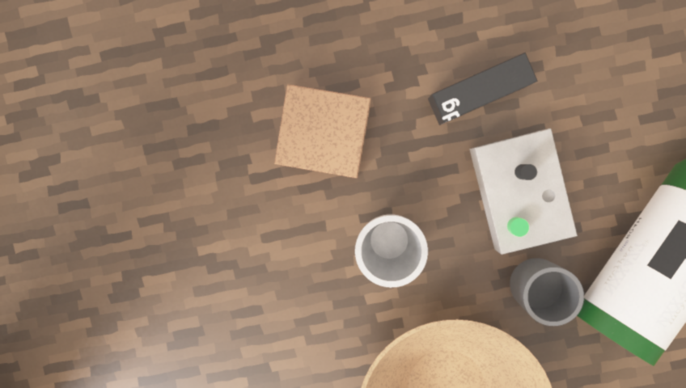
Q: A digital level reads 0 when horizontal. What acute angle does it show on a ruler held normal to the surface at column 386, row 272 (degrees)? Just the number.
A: 6
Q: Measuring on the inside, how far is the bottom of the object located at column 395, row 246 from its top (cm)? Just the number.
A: 6
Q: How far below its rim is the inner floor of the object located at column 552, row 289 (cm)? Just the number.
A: 4
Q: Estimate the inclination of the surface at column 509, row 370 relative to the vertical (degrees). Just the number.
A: 36
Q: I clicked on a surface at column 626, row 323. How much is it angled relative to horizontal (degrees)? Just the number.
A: 23
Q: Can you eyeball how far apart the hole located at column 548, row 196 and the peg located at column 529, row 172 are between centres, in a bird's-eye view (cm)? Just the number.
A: 3
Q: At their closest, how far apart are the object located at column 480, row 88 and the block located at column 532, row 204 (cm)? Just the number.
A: 3
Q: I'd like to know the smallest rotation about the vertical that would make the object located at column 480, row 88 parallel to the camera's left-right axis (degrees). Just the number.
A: 24
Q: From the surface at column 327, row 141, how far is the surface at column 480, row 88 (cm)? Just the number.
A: 13
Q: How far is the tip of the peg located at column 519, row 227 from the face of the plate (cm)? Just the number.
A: 1
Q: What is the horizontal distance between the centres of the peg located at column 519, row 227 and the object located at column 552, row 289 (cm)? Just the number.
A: 6
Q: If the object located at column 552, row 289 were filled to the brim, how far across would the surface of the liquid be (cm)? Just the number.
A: 4
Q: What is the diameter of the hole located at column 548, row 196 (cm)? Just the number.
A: 1
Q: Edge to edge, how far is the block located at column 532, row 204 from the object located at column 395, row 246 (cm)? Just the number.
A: 6
